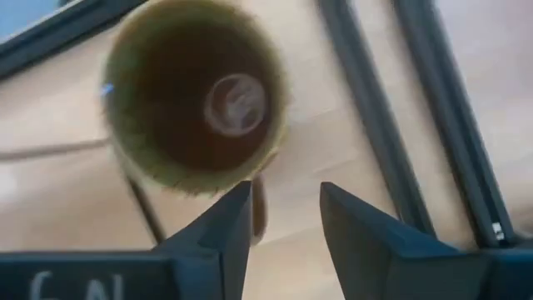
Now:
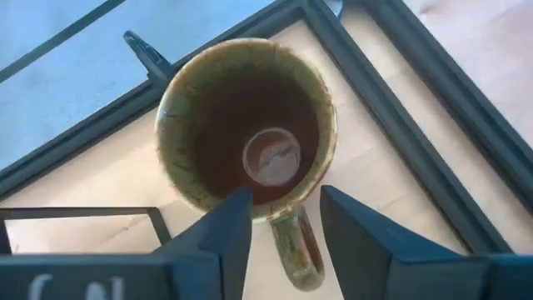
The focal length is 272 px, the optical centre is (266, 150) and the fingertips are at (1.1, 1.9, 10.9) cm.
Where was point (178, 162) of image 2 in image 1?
[127, 126]
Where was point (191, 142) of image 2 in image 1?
[141, 99]
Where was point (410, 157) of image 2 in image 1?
[370, 127]
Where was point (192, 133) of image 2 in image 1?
[141, 91]
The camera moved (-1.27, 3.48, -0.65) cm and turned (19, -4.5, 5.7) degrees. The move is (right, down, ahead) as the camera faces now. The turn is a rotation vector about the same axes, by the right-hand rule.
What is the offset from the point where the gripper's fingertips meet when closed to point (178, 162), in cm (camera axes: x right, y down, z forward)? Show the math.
In image 1: (127, 126)
Lens distortion: small
With the camera's turn undone = (127, 126) rotated by (-19, 4.5, -5.7) degrees = (152, 230)
Shift in y = 230 - 162 = 68 px
Pixels from centre = 230 - 150 = 80 px
Depth = (focal length · move down - pixels from centre · move ahead) / shift = (272 · 3.48 - 80 · (-0.65)) / 68 = (946.56 - (-52)) / 68 = 998.56 / 68 = 14.7 cm
Right of the camera = (x - centre x) · depth / focal length = (178 - 266) · 14.7 / 272 = -4.8 cm
Down from the camera = (y - centre y) · depth / focal length = (162 - 150) · 14.7 / 272 = 0.6 cm
Offset = (right, down, depth) - fingertips = (-4.8, 0.6, 14.7) - (1.1, 1.9, 10.9) = (-5.9, -1.3, 3.8) cm
Between the fingers? no
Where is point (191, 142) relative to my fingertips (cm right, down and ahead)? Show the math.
In image 1: (141, 99)
Lens distortion: small
With the camera's turn undone = (141, 99) rotated by (-19, 4.5, -5.7) degrees = (166, 201)
Shift in y = 201 - 142 = 59 px
Pixels from centre = 201 - 150 = 51 px
Depth = (focal length · move down - pixels from centre · move ahead) / shift = (272 · 3.48 - 51 · (-0.65)) / 59 = (946.56 - (-33.15)) / 59 = 979.71 / 59 = 16.6 cm
Right of the camera = (x - centre x) · depth / focal length = (191 - 266) · 16.6 / 272 = -4.6 cm
Down from the camera = (y - centre y) · depth / focal length = (142 - 150) · 16.6 / 272 = -0.5 cm
Offset = (right, down, depth) - fingertips = (-4.6, -0.5, 16.6) - (1.1, 1.9, 10.9) = (-5.7, -2.4, 5.7) cm
Between the fingers? no
